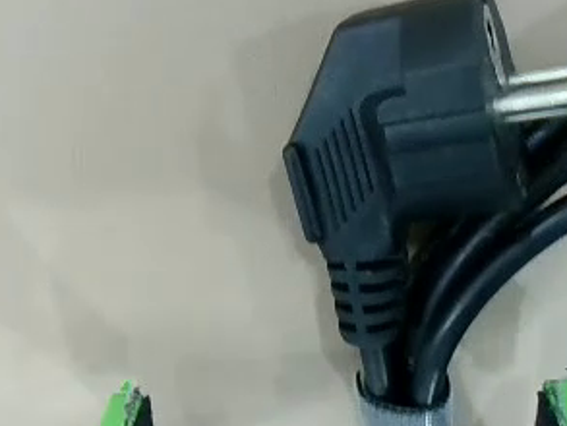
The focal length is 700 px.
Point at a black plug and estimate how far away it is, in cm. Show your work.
Location: (407, 136)
Edge pixels: (325, 54), (490, 212)
Size in pixels = sqrt((490 - 325)^2 + (212 - 54)^2) = 228 px
Physical size: about 3.6 cm
Distance from the camera = focal length * physical size / size in pixels = 700 * 3.6 / 228 = 11.1 cm
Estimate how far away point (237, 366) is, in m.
0.151
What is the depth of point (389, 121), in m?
0.104
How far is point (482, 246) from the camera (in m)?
0.123
